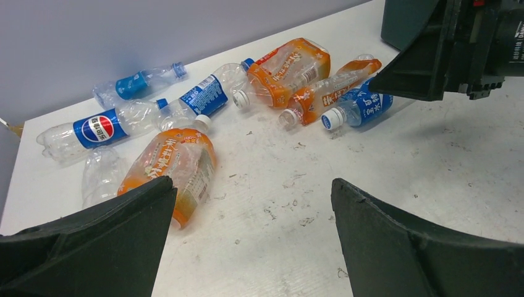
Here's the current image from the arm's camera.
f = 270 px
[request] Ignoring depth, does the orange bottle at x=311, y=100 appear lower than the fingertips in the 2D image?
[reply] No.
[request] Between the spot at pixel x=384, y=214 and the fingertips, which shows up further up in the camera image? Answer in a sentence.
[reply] The fingertips are further up in the camera image.
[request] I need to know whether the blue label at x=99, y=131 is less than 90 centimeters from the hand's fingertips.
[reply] Yes
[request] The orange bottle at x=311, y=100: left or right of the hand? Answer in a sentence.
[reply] The orange bottle at x=311, y=100 is positioned to the gripper's right.
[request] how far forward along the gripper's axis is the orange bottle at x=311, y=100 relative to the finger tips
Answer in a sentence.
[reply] Looking down the gripper's axis, the fingertips are behind the orange bottle at x=311, y=100 by 27.3 centimeters.
